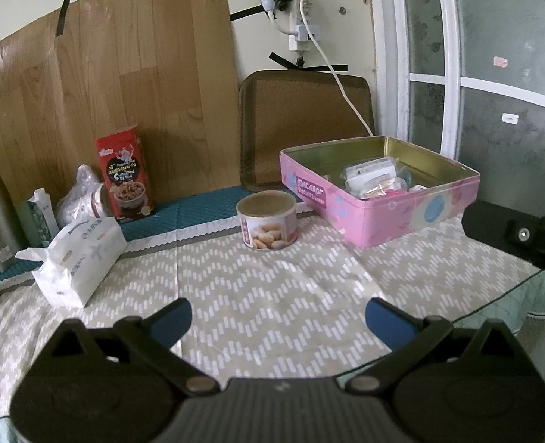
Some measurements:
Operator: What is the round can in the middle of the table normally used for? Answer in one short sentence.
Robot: It is normally used for storing snacks such as nuts.
Operator: Is the red box at pixel (125, 176) nearer the camera than the point at pixel (77, 259), or is it the reverse? Use a full sentence.
Robot: Checking the red box at pixel (125, 176) against the point at pixel (77, 259), the one with less depth is the point at pixel (77, 259).
Operator: How far off is the plastic bag at pixel (83, 199) from whoever took this picture in centimeters? Use a full sentence.
Robot: The plastic bag at pixel (83, 199) lies at roughly 48cm from the camera.
Operator: Please report the distance between the lens and the point at pixel (406, 217). Give it in centimeters. Use a full sentence.
Robot: The camera is separated from the point at pixel (406, 217) by 35cm.
Operator: How far from the round snack can at pixel (267, 220) is the red box at pixel (125, 176) in centimeters? Use a full sentence.
Robot: As the crow flies, the red box at pixel (125, 176) to the round snack can at pixel (267, 220) is 31cm.
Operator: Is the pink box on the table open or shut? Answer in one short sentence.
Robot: The pink box is open.
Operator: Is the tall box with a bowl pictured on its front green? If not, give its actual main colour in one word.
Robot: Red
